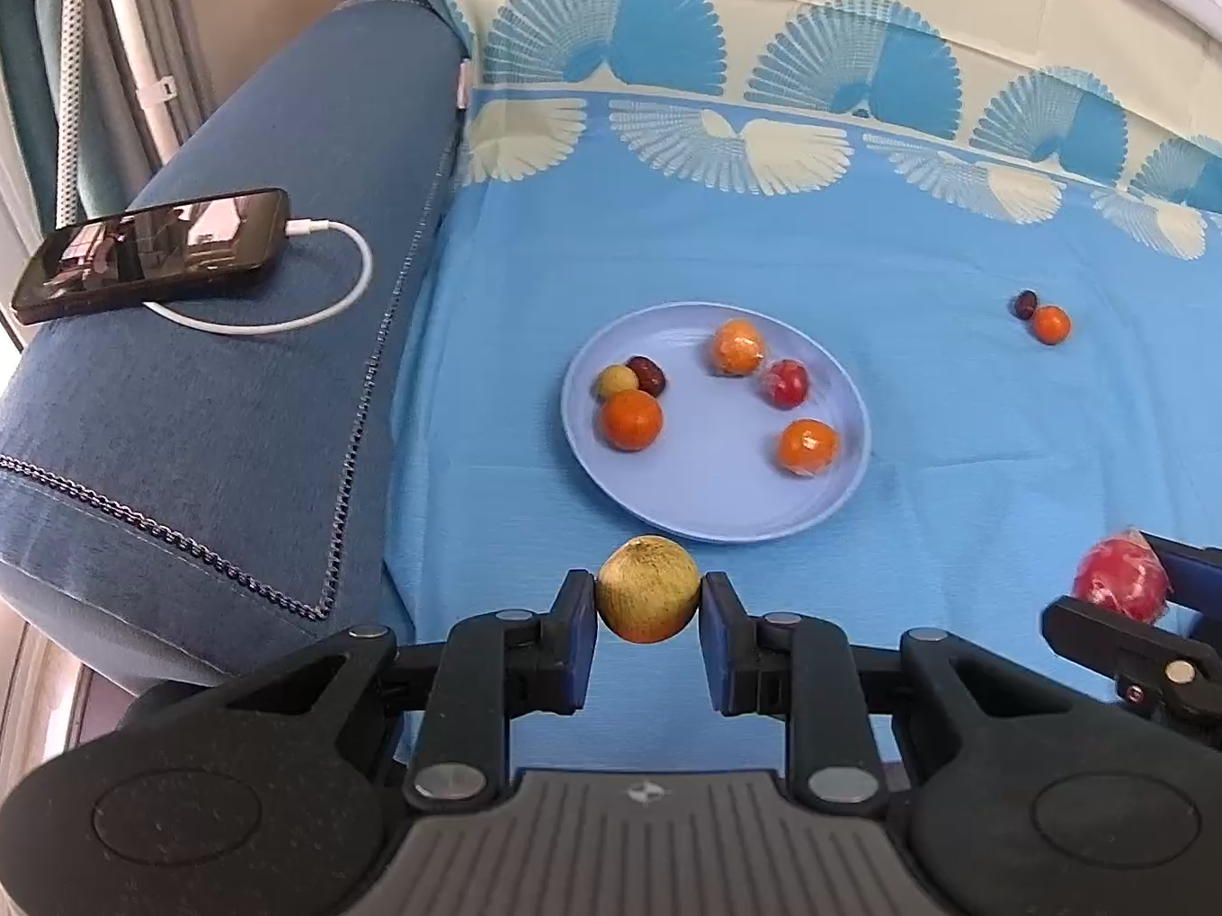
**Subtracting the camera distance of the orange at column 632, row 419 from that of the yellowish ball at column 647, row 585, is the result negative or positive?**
Negative

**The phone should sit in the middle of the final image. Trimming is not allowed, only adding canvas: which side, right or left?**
Left

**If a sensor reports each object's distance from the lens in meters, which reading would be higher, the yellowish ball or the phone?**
The phone

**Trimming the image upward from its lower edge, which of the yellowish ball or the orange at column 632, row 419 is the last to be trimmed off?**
The orange

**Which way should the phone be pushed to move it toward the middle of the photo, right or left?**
Right

